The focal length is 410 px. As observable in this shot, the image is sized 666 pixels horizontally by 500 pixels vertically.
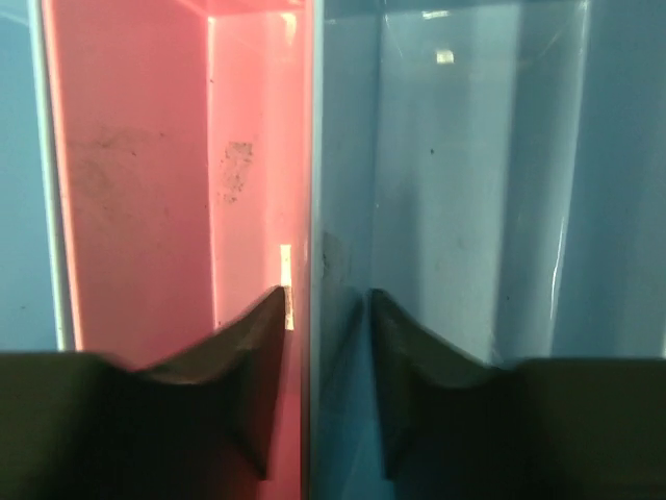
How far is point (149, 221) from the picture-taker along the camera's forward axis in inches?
5.36

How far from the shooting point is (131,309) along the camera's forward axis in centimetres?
13.2

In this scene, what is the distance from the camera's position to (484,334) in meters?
0.155

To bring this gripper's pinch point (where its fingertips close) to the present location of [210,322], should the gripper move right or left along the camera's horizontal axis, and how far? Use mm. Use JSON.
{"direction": "left", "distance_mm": 50}

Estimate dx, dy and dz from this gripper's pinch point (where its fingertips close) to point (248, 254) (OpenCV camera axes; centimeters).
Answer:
(-3.3, -1.6, 1.9)

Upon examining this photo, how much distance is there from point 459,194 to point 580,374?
4.78 inches

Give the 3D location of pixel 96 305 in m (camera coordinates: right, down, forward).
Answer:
(-0.071, 0.017, 0.120)

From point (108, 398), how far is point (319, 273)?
0.223ft

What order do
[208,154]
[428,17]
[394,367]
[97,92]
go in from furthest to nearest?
[208,154]
[428,17]
[97,92]
[394,367]

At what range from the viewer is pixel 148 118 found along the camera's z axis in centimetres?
13.4

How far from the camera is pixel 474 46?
140mm

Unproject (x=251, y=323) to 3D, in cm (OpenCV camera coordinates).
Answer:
(-2.2, 1.9, 10.7)

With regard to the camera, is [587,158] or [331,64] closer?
[331,64]

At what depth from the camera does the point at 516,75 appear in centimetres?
13.8

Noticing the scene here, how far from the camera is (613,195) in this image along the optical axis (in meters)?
0.136

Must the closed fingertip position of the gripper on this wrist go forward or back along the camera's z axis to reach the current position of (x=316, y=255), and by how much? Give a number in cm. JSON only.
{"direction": "back", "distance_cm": 4.7}

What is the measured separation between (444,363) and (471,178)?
8.5cm

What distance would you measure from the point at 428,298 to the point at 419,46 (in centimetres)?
9.2

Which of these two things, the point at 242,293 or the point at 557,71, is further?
the point at 242,293

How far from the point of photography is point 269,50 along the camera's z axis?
155 mm

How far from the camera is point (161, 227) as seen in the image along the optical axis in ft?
0.465

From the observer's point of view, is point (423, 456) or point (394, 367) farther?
point (394, 367)

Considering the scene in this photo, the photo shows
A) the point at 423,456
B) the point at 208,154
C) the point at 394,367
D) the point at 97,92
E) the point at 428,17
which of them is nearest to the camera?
the point at 423,456

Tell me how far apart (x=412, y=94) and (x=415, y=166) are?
2.6 cm

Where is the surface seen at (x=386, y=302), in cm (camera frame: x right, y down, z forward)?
(1.6, 1.7, 12.9)

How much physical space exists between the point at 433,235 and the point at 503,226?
25mm

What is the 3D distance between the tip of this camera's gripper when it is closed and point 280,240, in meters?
0.033
